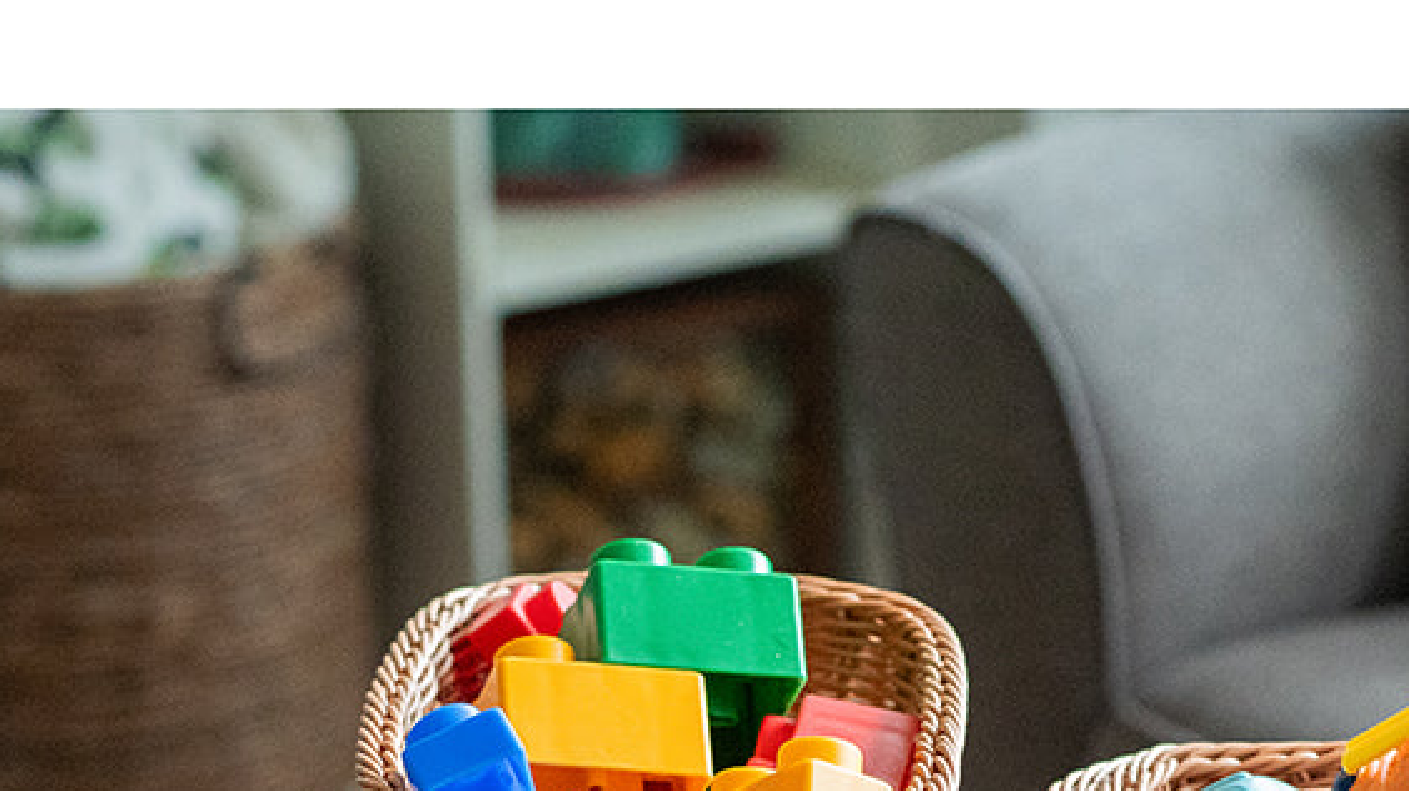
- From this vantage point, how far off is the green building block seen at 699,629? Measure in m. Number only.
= 1.61
